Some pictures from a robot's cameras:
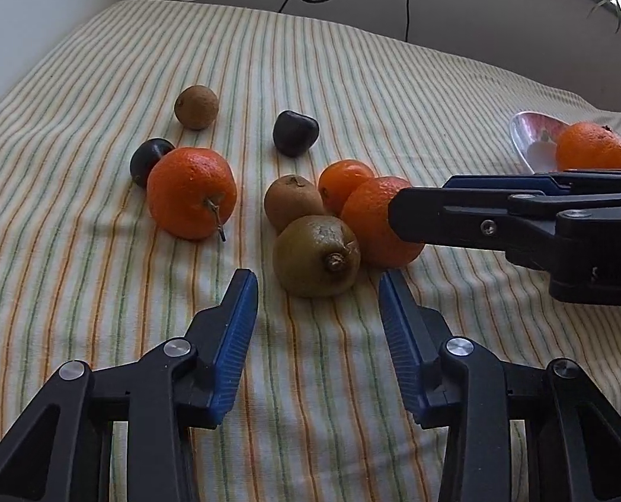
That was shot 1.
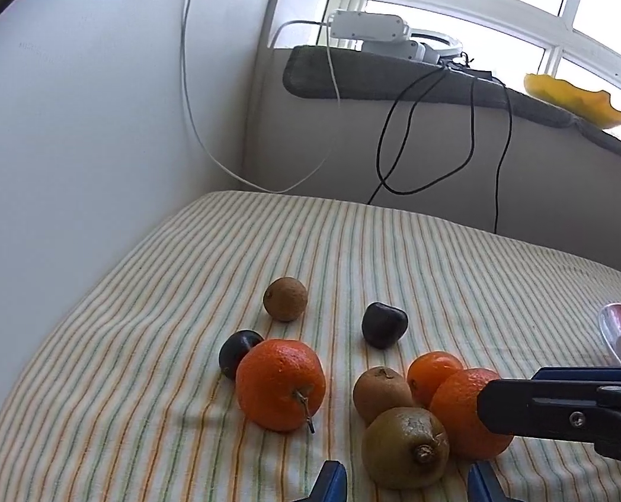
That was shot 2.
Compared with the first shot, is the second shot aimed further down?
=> no
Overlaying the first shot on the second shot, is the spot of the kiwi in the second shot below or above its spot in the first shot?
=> below
